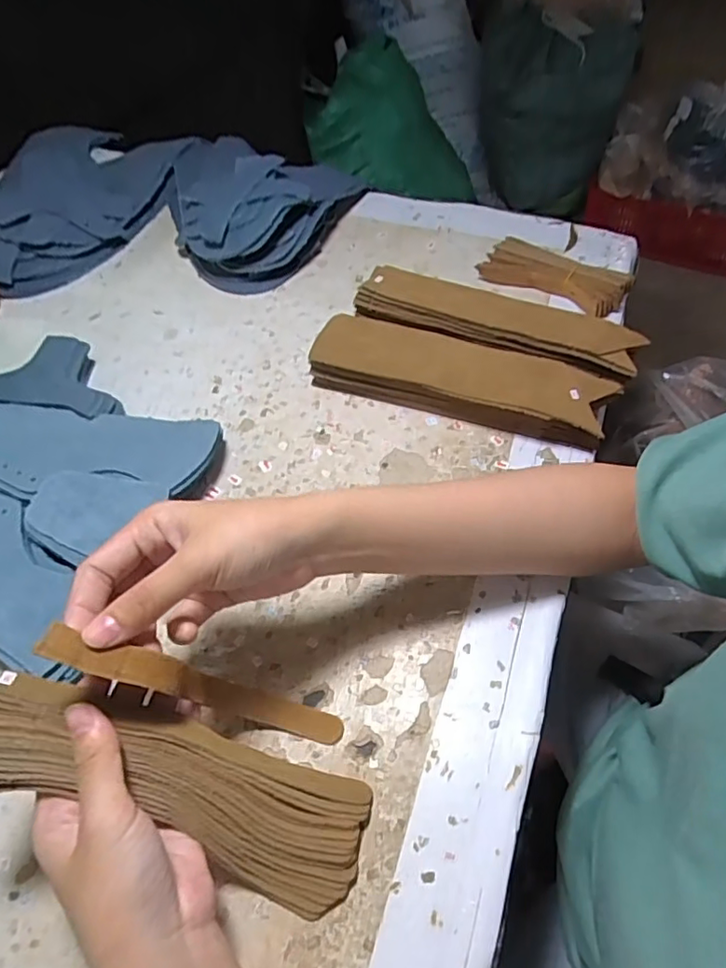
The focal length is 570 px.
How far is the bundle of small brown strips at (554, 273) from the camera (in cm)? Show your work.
Edge pixels: (488, 256), (624, 299)
Physical size ~ 13.6 cm
Apparent size = sqrt((624 - 488)**2 + (299 - 256)**2) = 143 px
Distance = focal length * physical size / apparent size = 570 * 13.6 / 143 = 54.2 cm
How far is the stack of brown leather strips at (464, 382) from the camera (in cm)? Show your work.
Edge pixels: (310, 349), (597, 416)
Physical size ~ 24.1 cm
Apparent size = sqrt((597 - 310)**2 + (416 - 349)**2) = 295 px
Distance = focal length * physical size / apparent size = 570 * 24.1 / 295 = 46.6 cm
